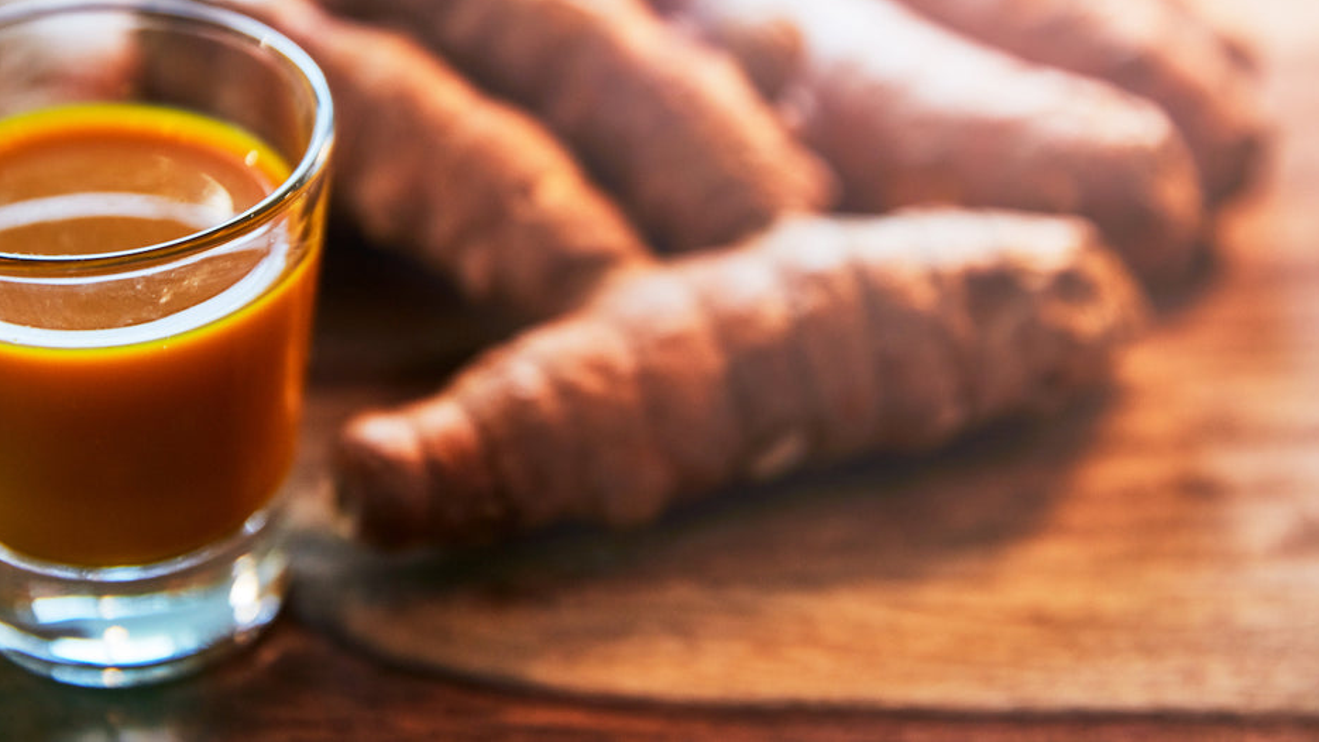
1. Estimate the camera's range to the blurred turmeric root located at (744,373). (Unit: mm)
250 mm.
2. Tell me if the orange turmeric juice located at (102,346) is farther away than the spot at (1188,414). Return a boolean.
False
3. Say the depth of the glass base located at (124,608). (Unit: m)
0.222 m.
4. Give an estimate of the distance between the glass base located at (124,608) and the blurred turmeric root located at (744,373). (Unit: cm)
7.1 cm.
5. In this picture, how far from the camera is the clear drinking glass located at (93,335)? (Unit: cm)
20.2 cm.
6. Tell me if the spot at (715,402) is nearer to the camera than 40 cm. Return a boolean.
True
